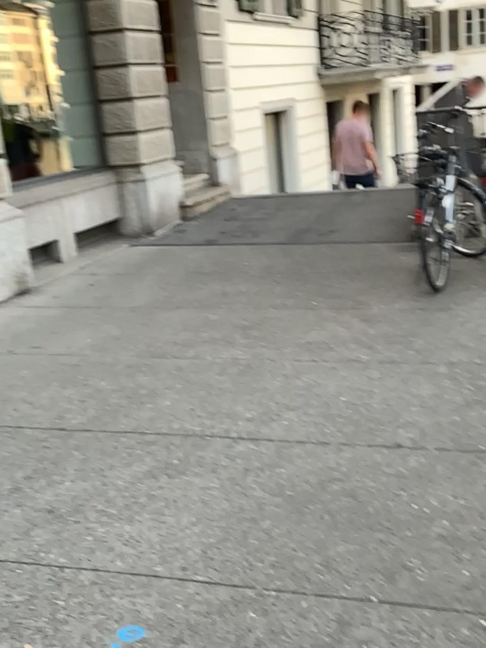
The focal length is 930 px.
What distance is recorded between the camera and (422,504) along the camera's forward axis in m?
3.17

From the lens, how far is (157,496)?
3417 mm

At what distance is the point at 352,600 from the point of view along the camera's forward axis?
262 centimetres

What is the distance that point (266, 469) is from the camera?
3.57m

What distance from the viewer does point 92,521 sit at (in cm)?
324

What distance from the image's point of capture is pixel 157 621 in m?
2.59

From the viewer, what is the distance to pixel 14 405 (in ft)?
15.0

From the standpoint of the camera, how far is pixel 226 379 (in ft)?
15.4

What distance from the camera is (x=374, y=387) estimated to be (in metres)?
4.37
